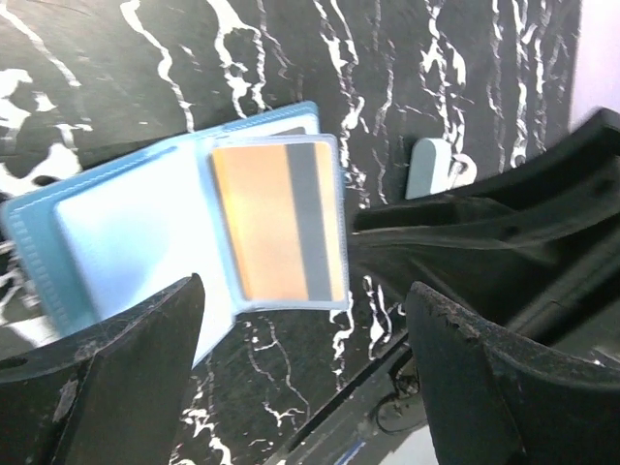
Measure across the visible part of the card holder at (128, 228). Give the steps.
Real size ≈ 12.4 cm
Edge pixels: (40, 303), (343, 193)
Size in the image = √((343 - 40)² + (303 - 193)²) = 322 px
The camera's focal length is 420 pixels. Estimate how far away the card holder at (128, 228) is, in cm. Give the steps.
Depth = focal length × real size / size in the image = 420 × 12.4 / 322 = 16.2 cm
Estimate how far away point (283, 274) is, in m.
0.216
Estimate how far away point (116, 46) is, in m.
0.162
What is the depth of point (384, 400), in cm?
38.5
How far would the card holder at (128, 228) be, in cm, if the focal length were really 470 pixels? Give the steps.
Depth = focal length × real size / size in the image = 470 × 12.4 / 322 = 18.1 cm
